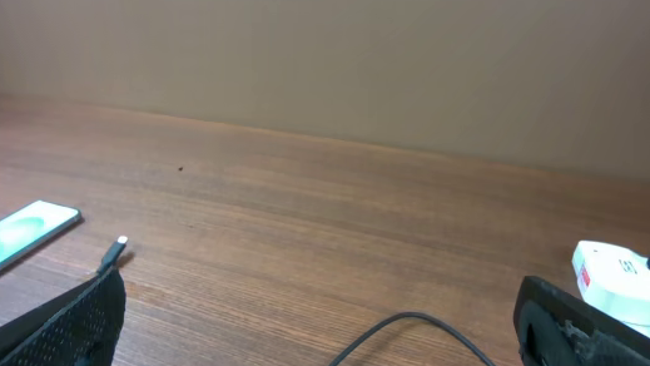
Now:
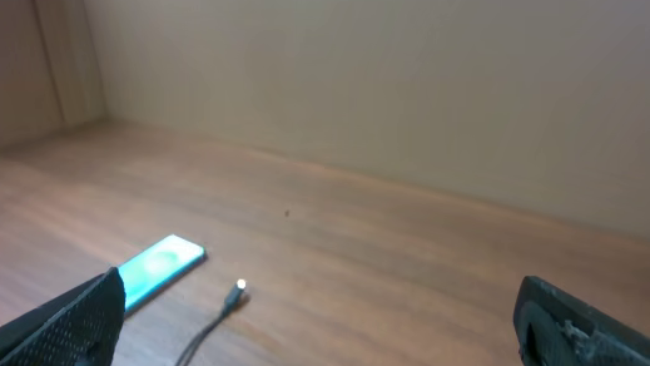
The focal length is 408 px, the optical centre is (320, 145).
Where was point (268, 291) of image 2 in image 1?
[155, 245]
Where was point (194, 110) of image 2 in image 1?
[71, 73]
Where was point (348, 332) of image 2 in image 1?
[246, 275]
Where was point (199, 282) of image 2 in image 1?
[71, 246]
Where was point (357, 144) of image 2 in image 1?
[257, 96]
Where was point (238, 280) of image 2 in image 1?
[119, 238]
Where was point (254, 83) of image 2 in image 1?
[139, 36]
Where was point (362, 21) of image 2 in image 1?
out of view
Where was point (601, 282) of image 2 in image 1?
[494, 202]
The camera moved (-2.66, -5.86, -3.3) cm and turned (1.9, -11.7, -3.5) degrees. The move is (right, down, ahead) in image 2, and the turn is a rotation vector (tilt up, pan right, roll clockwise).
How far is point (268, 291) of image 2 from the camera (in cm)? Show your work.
Match in image 1: (155, 245)
Lens distortion: small
Corrected for the turn = (155, 245) rotated by (-1.9, 11.7, 3.5) degrees = (239, 246)
Parallax in y = 246 - 291 = -45 px
Pixels from centre = 246 - 145 = 101 px
Depth = (focal length · move down - pixels from centre · move ahead) / parallax = (408 · (-5.86) - 101 · (-3.3)) / (-45) = (-2390.88 - (-333.3)) / (-45) = -2057.58 / (-45) = 45.7 cm
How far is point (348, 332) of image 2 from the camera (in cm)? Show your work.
Match in image 1: (246, 275)
Lens distortion: small
Corrected for the turn = (246, 275) rotated by (-1.9, 11.7, 3.5) degrees = (322, 285)
Parallax in y = 285 - 332 = -47 px
Pixels from centre = 285 - 145 = 140 px
Depth = (focal length · move down - pixels from centre · move ahead) / parallax = (408 · (-5.86) - 140 · (-3.3)) / (-47) = (-2390.88 - (-462)) / (-47) = -1928.88 / (-47) = 41.0 cm
